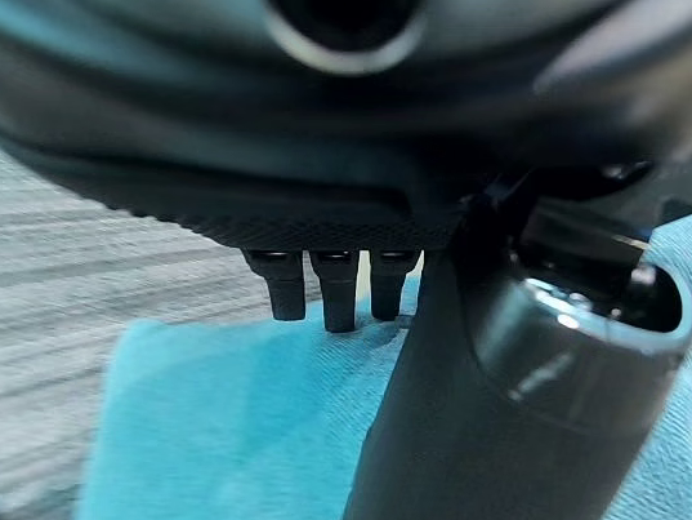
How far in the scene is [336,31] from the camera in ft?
0.149

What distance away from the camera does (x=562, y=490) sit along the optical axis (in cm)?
6.2

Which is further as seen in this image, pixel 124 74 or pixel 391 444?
pixel 391 444

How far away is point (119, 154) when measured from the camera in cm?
5.9

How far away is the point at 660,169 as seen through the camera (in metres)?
0.058

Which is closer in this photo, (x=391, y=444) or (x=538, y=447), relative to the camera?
(x=538, y=447)

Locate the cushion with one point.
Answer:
(208, 444)

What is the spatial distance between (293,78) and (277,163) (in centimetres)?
1.3

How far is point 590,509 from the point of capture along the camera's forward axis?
64 millimetres

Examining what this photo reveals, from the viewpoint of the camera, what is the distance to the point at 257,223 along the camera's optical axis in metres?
0.075

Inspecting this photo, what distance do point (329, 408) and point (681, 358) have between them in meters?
0.107

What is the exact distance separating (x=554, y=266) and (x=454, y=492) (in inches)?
1.82

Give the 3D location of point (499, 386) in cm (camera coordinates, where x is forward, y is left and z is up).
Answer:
(6.0, -2.5, -2.1)

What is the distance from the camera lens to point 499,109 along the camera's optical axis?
0.164 ft

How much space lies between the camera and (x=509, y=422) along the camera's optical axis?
0.200 feet

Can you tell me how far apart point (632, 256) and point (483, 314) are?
25 millimetres

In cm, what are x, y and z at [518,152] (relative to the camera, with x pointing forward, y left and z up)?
(5.5, -2.5, 1.5)
